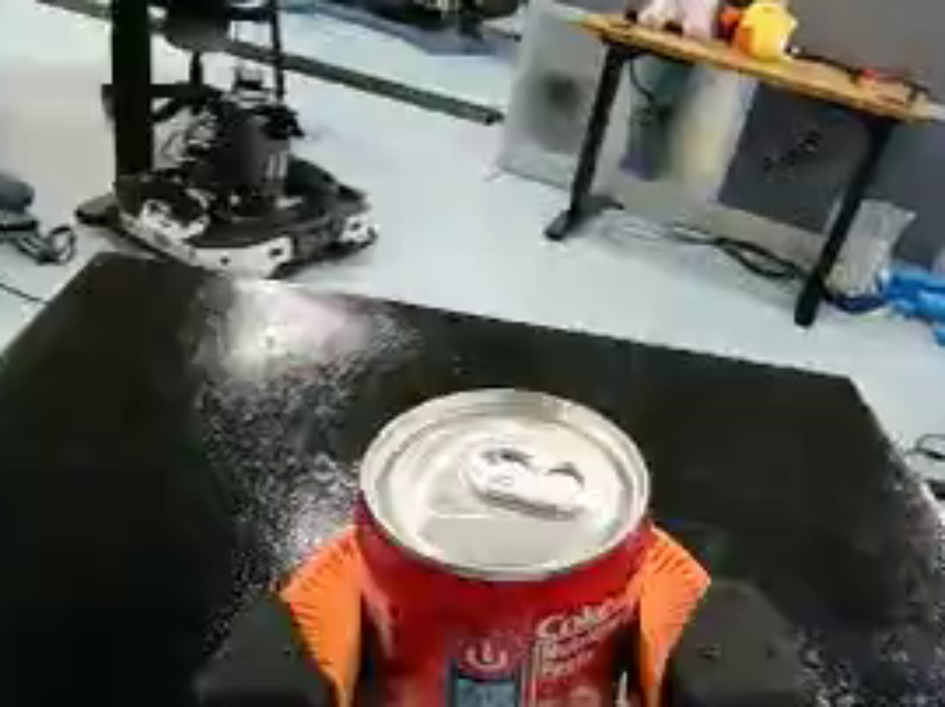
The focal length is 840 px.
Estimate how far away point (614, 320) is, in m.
2.456
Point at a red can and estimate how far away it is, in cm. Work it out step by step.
Location: (502, 498)
Endpoints: (379, 635), (624, 635)
Size in the image = 624 − 379 = 245 px
True size ≈ 4.7 cm
Depth = focal length × true size ÷ size in the image = 840 × 4.7 ÷ 245 = 16.1 cm
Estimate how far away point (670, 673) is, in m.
0.141
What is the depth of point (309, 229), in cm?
225.2
